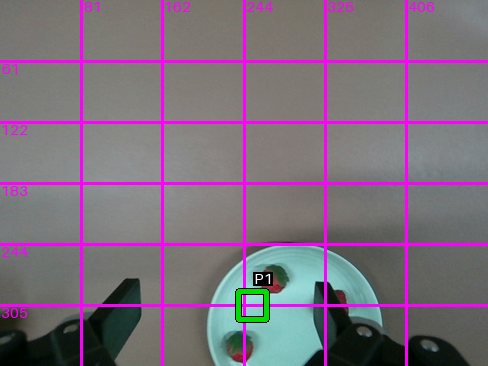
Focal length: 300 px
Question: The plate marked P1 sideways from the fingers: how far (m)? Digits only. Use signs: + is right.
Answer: +0.017

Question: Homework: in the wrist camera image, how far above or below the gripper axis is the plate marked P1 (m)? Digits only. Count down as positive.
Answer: +0.101

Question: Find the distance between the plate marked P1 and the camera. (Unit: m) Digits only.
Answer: 0.361

